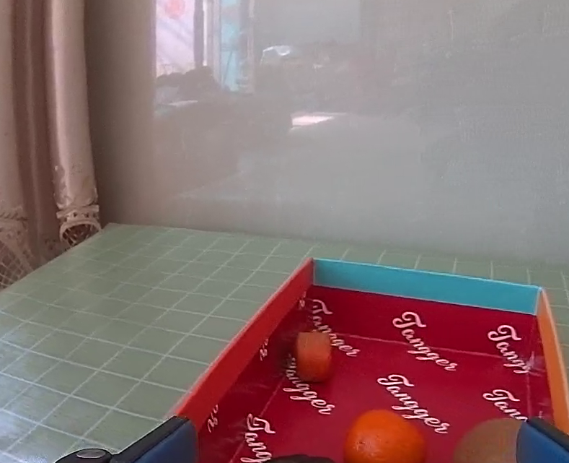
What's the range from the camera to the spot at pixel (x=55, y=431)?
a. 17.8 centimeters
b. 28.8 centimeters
b

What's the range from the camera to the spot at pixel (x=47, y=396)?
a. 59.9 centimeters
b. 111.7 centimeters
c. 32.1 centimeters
c

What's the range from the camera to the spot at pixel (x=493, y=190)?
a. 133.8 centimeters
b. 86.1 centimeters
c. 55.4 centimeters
c

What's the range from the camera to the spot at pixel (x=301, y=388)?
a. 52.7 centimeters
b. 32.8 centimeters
b

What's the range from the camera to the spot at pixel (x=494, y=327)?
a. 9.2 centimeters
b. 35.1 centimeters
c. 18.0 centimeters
b

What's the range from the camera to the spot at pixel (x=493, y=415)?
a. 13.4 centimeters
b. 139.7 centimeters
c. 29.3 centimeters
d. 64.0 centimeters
c

